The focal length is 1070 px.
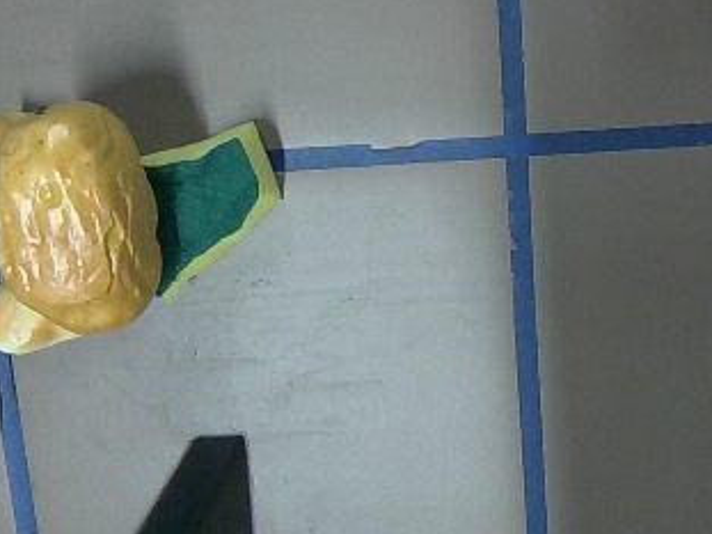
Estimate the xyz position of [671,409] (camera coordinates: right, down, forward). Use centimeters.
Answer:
(14.4, 6.5, 47.9)

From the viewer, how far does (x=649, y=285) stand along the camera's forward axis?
46.7cm

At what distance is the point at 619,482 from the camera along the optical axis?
491mm

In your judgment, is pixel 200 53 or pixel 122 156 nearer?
pixel 122 156

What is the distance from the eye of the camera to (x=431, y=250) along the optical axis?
47.7 cm

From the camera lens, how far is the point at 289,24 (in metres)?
0.46

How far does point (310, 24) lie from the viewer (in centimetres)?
46.0

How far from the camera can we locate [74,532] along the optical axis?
0.53 metres

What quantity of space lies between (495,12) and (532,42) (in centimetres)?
2.0

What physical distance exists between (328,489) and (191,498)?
390 millimetres

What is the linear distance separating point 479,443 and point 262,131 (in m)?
0.17

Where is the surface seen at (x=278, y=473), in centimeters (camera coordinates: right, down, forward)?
(-3.5, 9.5, 51.1)

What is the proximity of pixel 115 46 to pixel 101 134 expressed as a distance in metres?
0.07

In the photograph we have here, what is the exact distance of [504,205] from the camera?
0.47 metres

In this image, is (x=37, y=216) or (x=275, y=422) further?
(x=275, y=422)

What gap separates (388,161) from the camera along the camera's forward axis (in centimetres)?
46.9

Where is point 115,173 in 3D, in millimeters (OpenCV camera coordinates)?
(-89, -35, 413)

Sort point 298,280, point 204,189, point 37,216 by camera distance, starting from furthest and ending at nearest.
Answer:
point 298,280 > point 204,189 > point 37,216

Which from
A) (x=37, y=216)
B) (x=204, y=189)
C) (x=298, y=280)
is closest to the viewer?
(x=37, y=216)

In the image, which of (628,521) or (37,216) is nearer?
(37,216)

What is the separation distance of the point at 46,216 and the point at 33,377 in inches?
5.13

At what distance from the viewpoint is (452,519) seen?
0.51 m

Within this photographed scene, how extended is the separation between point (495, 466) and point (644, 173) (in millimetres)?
152
